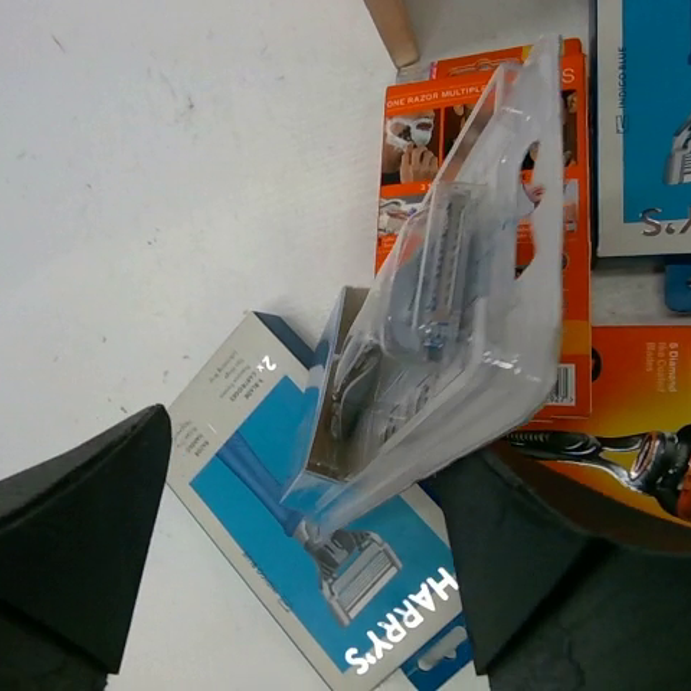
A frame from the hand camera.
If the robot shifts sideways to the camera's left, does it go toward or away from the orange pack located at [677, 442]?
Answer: Away from
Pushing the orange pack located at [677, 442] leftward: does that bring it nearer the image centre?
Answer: Yes
